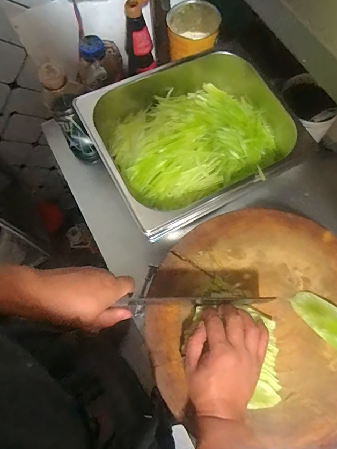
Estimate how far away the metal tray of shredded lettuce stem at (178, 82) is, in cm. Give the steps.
Endpoints: (109, 176), (270, 86)
True span ~ 32.7 cm
Span in the image = sqrt((270 - 109)**2 + (176 - 86)**2) = 184 px
Focal length ~ 330 px
Depth = focal length * true span / span in the image = 330 * 32.7 / 184 = 58.6 cm
